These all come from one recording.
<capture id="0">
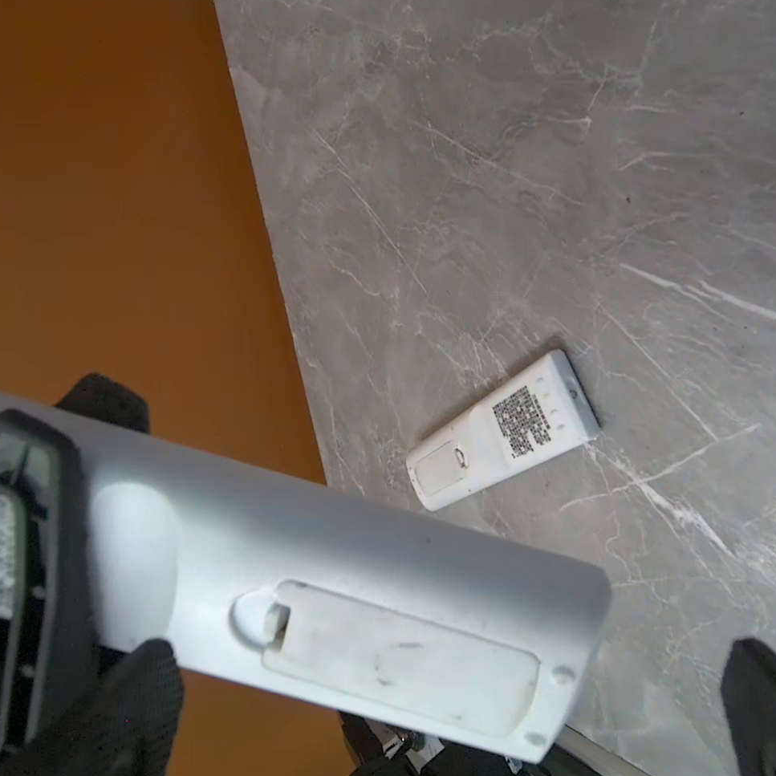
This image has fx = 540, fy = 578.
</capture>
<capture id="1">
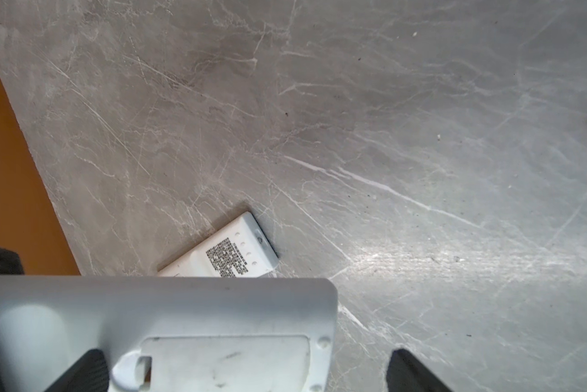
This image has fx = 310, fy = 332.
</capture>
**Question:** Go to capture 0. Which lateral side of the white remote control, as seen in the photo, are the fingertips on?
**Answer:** left

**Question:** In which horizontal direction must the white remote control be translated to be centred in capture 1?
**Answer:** right

